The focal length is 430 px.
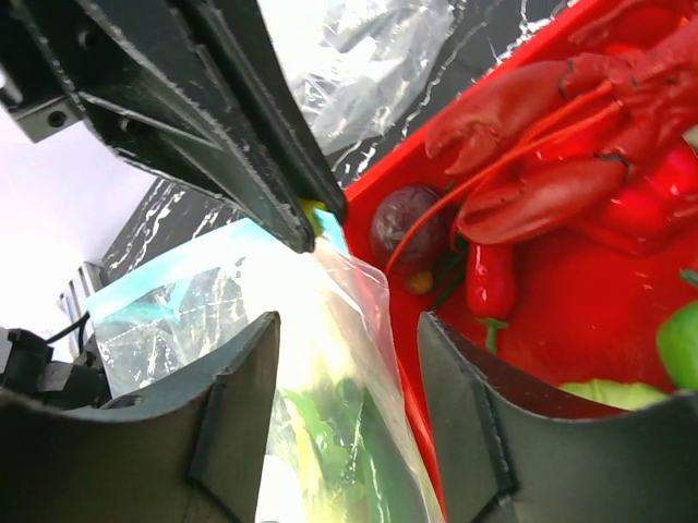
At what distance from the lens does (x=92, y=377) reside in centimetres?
52.7

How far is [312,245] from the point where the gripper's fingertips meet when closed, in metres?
0.034

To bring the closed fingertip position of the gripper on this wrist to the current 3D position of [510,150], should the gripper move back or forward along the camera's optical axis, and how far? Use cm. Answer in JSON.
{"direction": "forward", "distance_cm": 7.4}

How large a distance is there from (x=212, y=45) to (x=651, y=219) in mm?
214

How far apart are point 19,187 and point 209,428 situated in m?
0.768

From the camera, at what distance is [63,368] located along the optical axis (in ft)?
1.663

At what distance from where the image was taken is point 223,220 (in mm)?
542

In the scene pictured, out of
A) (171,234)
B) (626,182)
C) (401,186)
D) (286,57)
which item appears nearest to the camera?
(626,182)

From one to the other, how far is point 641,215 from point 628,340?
73mm

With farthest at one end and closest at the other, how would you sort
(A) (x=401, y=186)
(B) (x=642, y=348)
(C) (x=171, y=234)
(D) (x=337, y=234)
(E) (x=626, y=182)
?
(C) (x=171, y=234) → (A) (x=401, y=186) → (B) (x=642, y=348) → (E) (x=626, y=182) → (D) (x=337, y=234)

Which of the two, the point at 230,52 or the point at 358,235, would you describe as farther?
the point at 358,235

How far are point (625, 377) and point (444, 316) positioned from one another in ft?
0.378

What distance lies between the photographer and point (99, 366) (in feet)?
1.819

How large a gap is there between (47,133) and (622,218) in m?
0.250

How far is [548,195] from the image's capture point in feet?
0.698

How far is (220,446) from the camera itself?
0.277 ft

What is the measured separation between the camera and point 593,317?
252mm

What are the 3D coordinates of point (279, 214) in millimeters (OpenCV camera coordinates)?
(-21, -15, 120)

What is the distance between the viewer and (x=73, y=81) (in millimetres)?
119

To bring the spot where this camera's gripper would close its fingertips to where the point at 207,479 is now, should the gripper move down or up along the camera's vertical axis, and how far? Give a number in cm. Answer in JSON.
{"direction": "down", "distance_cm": 1.9}

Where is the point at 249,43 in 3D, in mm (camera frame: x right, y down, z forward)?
(-26, -57, 108)

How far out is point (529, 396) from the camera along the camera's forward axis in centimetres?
7.6

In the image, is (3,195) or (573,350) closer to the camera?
(573,350)

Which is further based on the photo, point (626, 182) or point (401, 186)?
point (401, 186)

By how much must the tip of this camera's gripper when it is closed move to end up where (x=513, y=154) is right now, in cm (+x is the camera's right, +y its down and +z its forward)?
(8.4, -7.7, 7.0)

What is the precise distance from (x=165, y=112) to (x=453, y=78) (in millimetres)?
342

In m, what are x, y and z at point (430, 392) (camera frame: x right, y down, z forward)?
(0.024, 0.039, 0.131)
